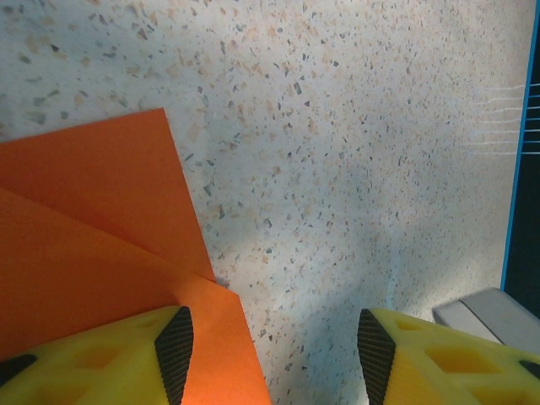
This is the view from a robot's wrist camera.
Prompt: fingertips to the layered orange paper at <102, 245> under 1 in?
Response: no

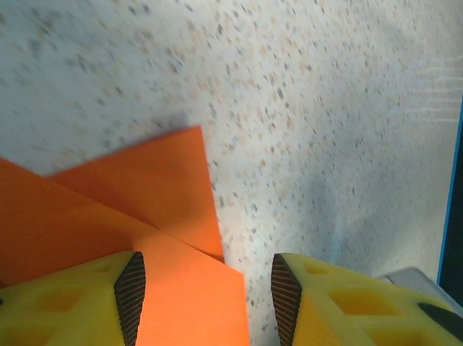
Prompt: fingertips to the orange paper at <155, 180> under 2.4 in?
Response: yes

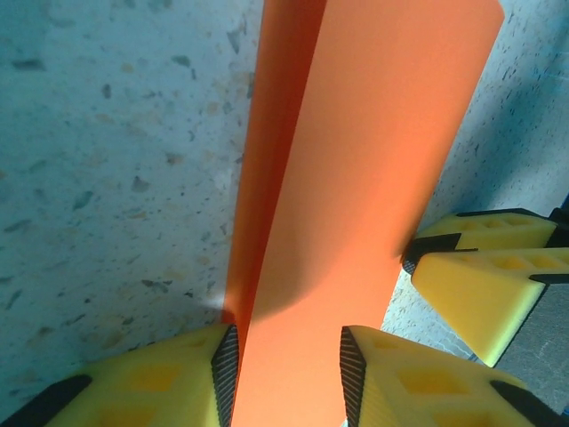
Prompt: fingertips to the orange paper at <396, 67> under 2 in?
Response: no

